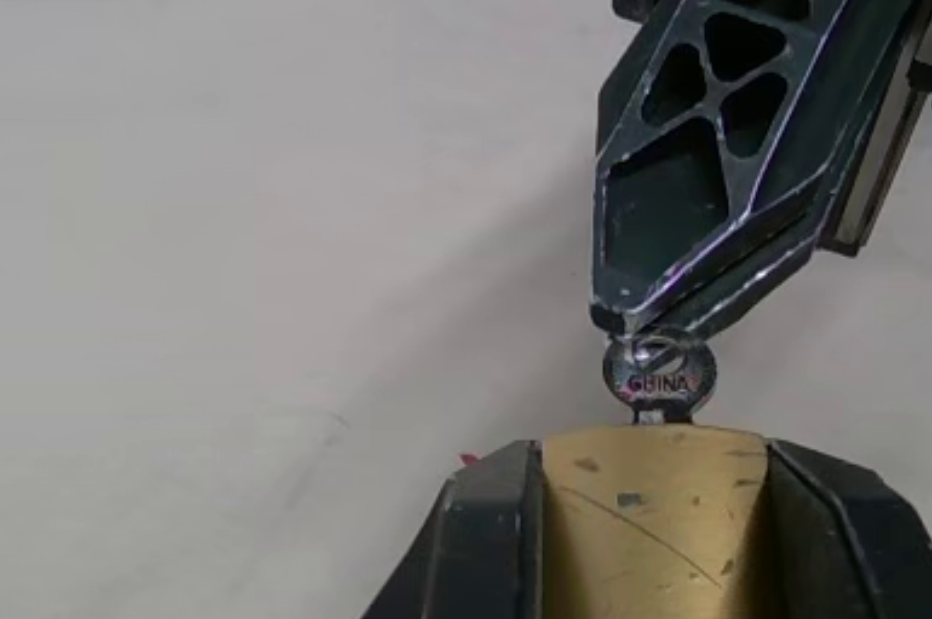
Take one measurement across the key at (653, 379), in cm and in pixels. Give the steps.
Actual span: about 1.2 cm
Opposite edges: (603, 379), (715, 379)
Span in pixels = 715 - 603 = 112 px
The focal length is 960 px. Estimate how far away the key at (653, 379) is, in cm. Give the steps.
Distance = focal length * actual span / span in pixels = 960 * 1.2 / 112 = 10.3 cm
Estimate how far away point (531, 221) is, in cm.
28.0
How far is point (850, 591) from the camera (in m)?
0.071
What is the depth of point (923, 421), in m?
0.253
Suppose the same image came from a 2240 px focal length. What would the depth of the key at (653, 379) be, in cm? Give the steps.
Distance = focal length * actual span / span in pixels = 2240 * 1.2 / 112 = 24.0 cm
